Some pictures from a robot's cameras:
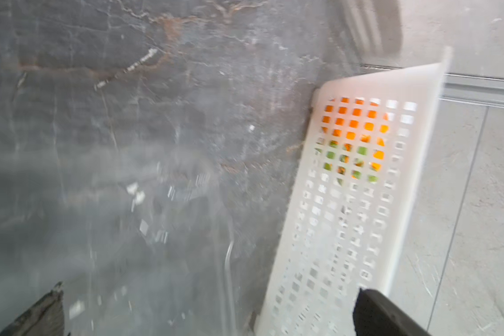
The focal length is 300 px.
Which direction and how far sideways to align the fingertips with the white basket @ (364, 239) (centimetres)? 13.0 cm to the right
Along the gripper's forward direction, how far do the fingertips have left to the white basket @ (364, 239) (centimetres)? 13.1 cm
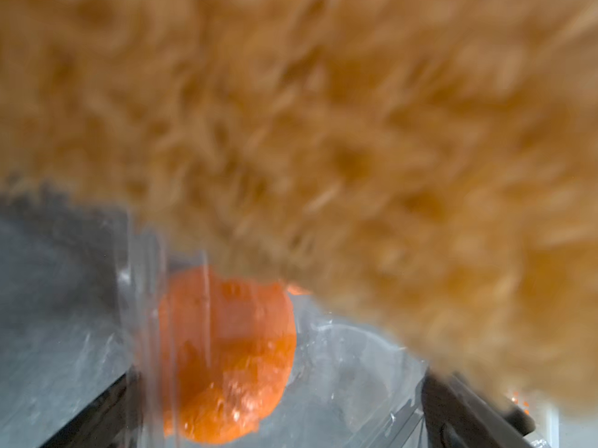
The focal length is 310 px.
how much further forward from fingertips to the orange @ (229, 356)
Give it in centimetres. 1.6 cm
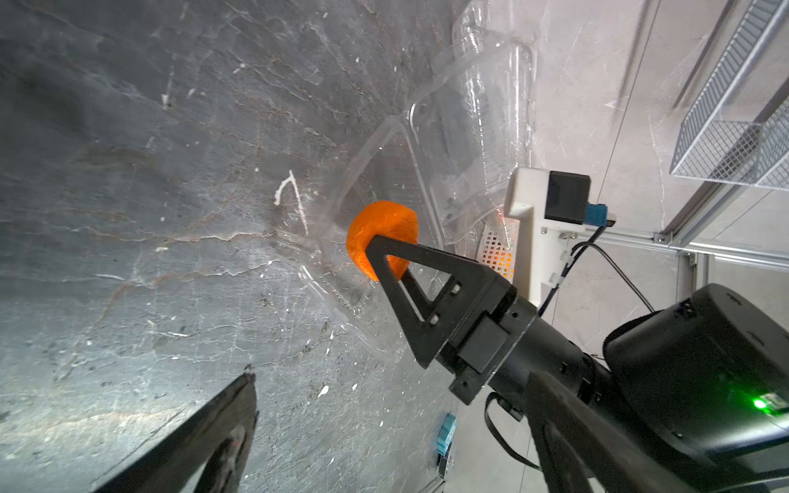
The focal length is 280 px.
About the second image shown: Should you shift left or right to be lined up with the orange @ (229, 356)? left
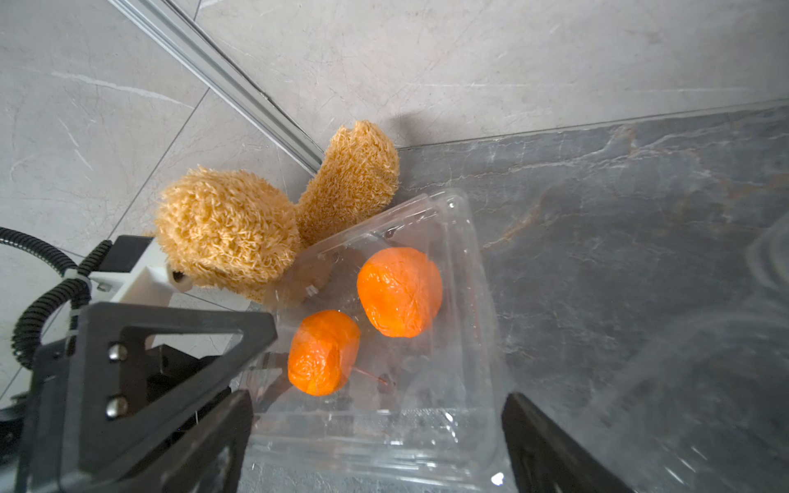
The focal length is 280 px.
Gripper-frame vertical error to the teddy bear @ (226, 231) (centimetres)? 2.9 cm up
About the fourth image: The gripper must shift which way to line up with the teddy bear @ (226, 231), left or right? left
